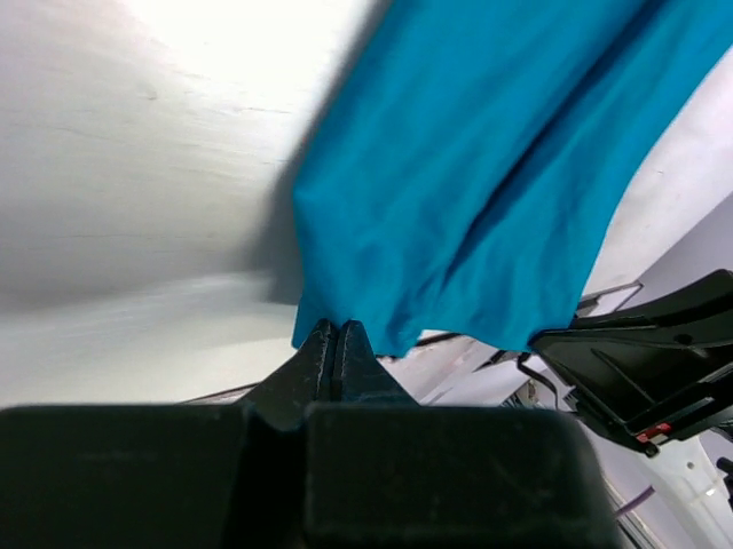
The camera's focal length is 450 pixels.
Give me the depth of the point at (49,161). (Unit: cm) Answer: The point at (49,161) lies at roughly 9.2 cm from the camera.
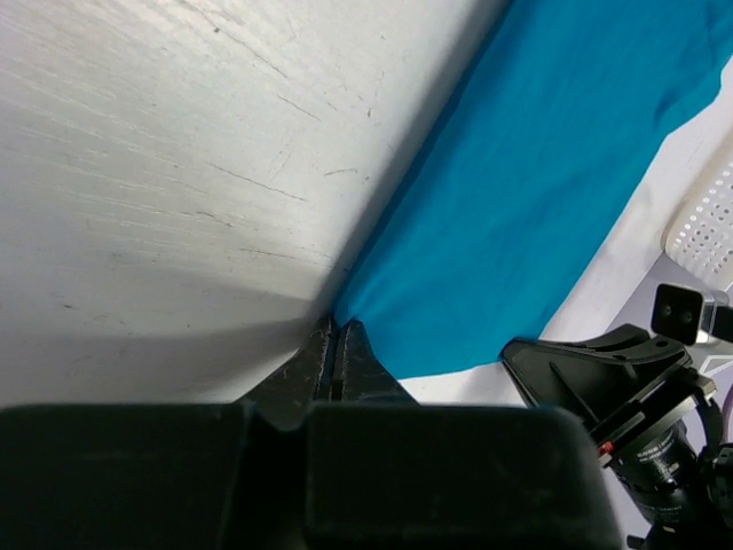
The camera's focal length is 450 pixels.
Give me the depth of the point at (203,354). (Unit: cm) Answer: The point at (203,354) lies at roughly 11.9 cm from the camera.
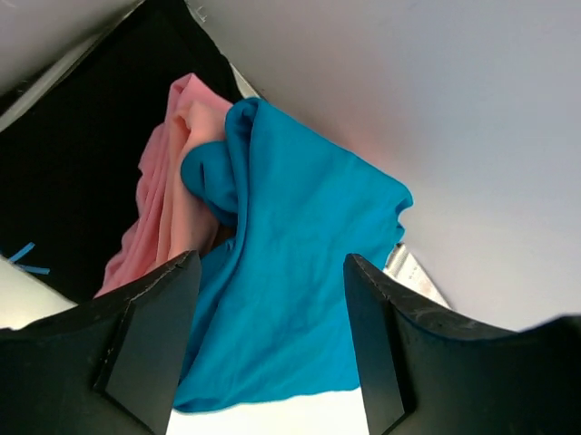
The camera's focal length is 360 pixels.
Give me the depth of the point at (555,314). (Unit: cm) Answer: The point at (555,314) lies at roughly 50.2 cm from the camera.
